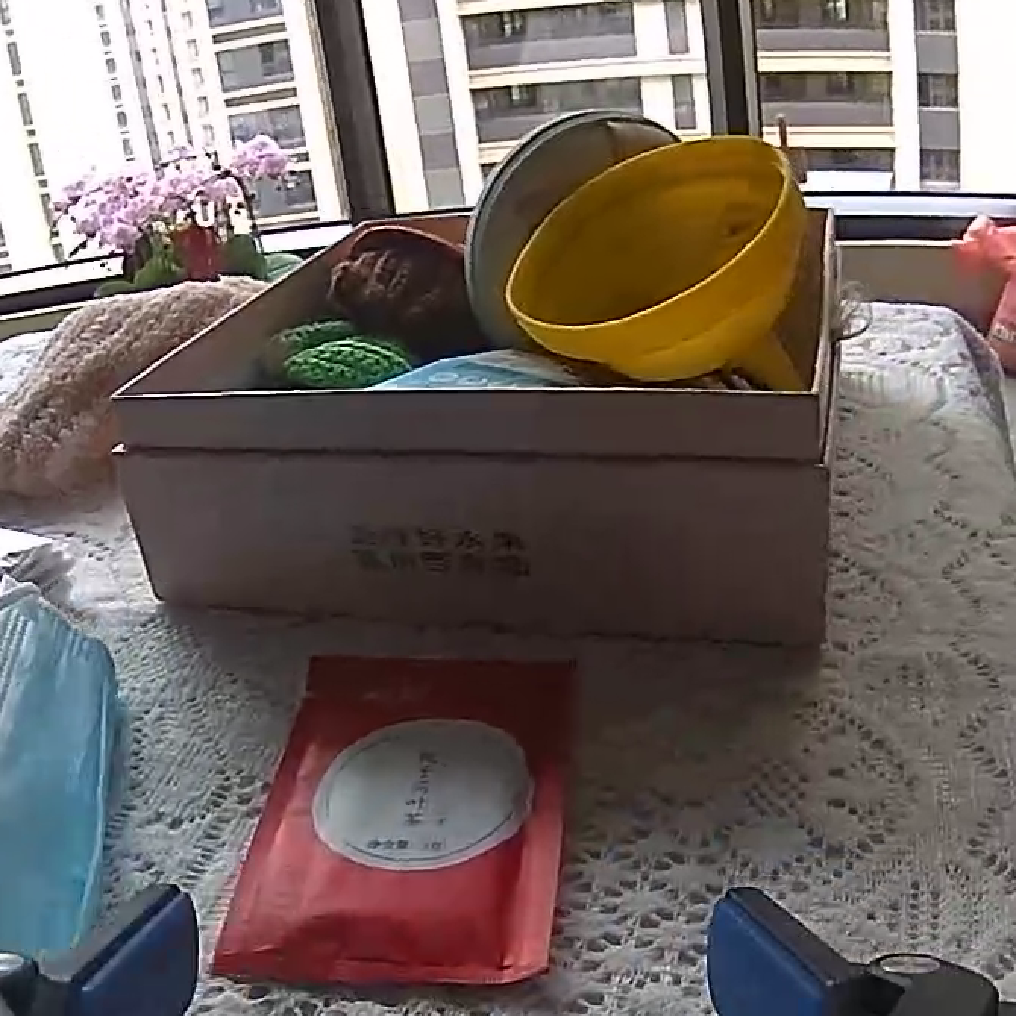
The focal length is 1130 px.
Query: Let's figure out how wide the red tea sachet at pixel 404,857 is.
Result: 2.7 inches.
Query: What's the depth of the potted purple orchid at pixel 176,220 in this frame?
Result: 66.4 inches.
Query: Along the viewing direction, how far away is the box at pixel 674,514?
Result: 10.5 inches.
